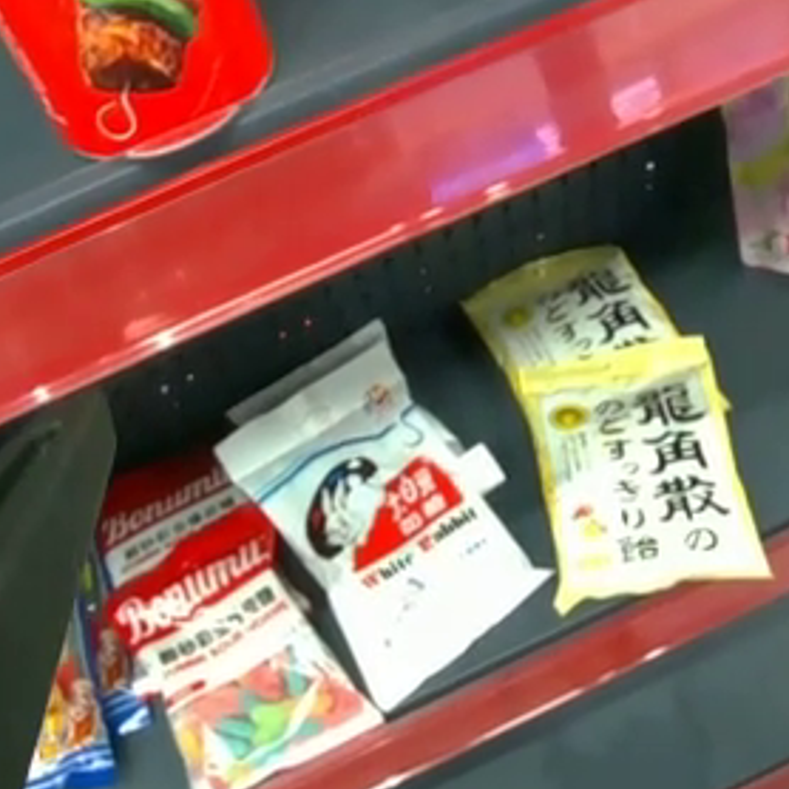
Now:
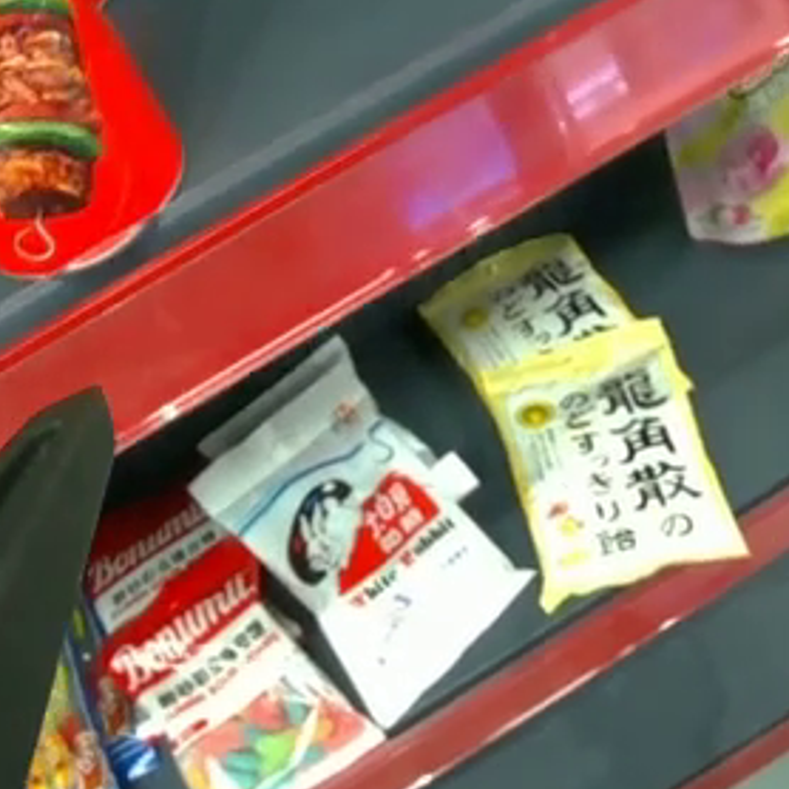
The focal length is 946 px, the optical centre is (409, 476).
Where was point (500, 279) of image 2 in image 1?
[547, 282]
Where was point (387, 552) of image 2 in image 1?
[406, 534]
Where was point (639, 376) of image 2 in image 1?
[678, 390]
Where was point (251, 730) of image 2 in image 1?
[248, 697]
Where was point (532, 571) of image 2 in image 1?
[549, 571]
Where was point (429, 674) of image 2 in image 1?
[435, 661]
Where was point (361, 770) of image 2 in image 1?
[355, 751]
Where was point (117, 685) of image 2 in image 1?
[119, 638]
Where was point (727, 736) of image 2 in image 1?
[722, 776]
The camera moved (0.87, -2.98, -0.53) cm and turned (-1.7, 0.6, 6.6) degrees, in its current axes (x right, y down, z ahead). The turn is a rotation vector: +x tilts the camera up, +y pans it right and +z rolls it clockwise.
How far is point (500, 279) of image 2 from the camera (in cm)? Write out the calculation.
Same point in image 1: (547, 282)
Lens distortion: small
Corrected for the turn = (547, 282) rotated by (1.7, -0.6, -6.6) degrees = (513, 239)
Disparity in y = 239 − 279 = -40 px
Pixels from centre = 239 − 476 = -237 px
Depth = (focal length × move down − pixels from centre × move ahead) ÷ disparity = (946 × (-2.98) − (-237) × (-0.53)) ÷ (-40) = (-2819.08 − 125.61) ÷ (-40) = -2944.69 ÷ (-40) = 73.6 cm
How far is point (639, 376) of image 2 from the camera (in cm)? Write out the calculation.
Same point in image 1: (678, 390)
Lens distortion: small
Corrected for the turn = (678, 390) rotated by (1.7, -0.6, -6.6) degrees = (655, 332)
Disparity in y = 332 − 376 = -44 px
Pixels from centre = 332 − 476 = -144 px
Depth = (focal length × move down − pixels from centre × move ahead) ÷ disparity = (946 × (-2.98) − (-144) × (-0.53)) ÷ (-44) = (-2819.08 − 76.32) ÷ (-44) = -2895.4 ÷ (-44) = 65.8 cm
